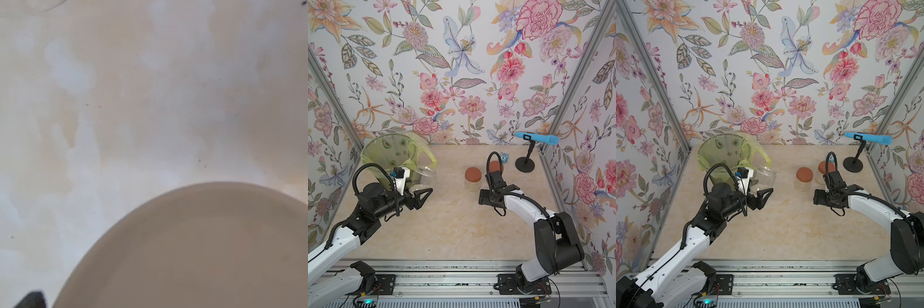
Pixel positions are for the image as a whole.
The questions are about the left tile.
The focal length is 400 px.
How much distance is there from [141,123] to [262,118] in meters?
0.049

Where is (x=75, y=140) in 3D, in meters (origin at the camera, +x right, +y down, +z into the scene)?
(-0.031, -0.006, 0.174)

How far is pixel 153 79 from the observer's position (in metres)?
0.160

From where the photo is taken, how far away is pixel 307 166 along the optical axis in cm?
14.6

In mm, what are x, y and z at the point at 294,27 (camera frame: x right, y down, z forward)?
(54, -45, 140)

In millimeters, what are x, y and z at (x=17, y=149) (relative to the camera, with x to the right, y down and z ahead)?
(-56, -3, 183)

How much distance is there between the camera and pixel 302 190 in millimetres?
148

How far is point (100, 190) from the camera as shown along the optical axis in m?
0.174

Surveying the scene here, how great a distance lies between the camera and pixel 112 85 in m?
0.166

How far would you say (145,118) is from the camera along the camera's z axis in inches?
6.44

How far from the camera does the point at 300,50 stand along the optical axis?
14.1 cm

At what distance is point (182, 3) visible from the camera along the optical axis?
5.99 inches

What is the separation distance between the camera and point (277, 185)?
15.1 cm

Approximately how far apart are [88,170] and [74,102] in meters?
0.027
